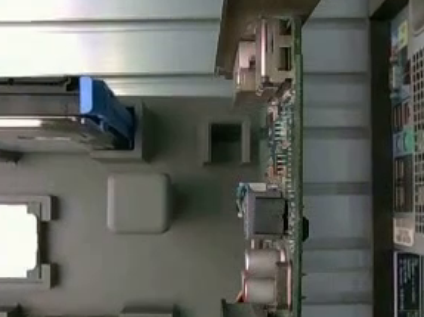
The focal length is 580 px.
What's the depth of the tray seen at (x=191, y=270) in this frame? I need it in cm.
About 40.7 cm
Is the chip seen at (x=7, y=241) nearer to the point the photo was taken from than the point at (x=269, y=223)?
Nope
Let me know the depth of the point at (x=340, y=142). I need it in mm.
About 418 mm
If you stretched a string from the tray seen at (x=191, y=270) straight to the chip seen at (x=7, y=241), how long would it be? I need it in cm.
About 12.7 cm
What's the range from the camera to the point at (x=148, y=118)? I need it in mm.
About 401 mm
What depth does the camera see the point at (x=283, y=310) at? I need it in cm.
About 13.6 cm
